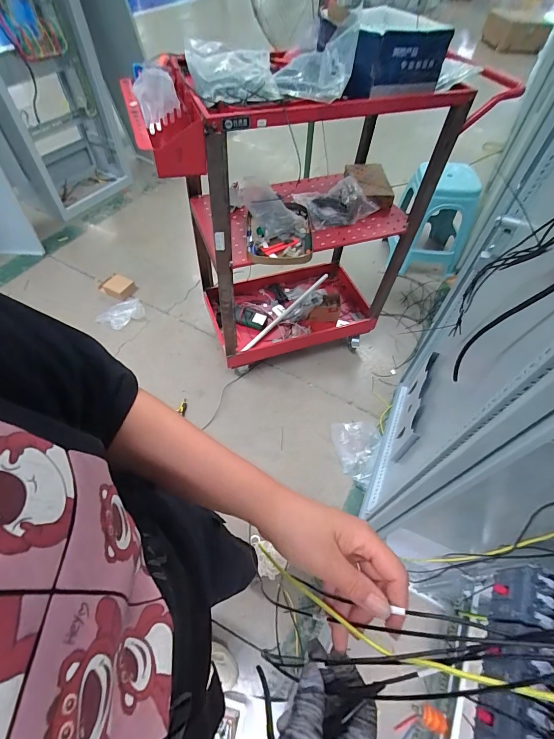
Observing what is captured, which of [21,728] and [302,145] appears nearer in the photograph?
[21,728]

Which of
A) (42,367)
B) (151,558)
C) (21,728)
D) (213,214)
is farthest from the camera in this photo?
(213,214)

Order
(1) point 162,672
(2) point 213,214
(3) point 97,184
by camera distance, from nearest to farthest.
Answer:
(1) point 162,672, (2) point 213,214, (3) point 97,184

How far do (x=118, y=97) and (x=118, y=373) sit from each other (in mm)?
1943

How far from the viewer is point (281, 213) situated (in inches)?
43.40

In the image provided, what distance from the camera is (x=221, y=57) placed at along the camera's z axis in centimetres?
83.2

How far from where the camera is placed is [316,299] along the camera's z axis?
4.778ft

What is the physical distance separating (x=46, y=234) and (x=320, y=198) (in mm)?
1594

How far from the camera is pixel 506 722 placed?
43.1 cm

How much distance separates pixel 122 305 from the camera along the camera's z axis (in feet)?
5.45

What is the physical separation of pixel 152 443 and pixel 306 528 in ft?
0.50

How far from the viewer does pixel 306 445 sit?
54.75 inches

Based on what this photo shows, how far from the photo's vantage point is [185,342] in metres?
1.59

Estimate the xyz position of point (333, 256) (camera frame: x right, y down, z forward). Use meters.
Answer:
(0.264, -0.524, 1.626)

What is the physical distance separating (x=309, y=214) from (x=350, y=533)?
1.08 m

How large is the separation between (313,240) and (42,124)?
1679mm

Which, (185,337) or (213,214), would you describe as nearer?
(213,214)

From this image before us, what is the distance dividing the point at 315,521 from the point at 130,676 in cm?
15.6

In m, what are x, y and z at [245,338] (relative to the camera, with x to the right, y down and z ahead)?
(-0.130, -0.128, 1.455)

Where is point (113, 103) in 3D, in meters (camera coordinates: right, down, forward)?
(-0.797, -1.296, 1.706)

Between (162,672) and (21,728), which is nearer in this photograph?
(21,728)

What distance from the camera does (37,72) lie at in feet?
5.56

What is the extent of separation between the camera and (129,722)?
0.575 ft
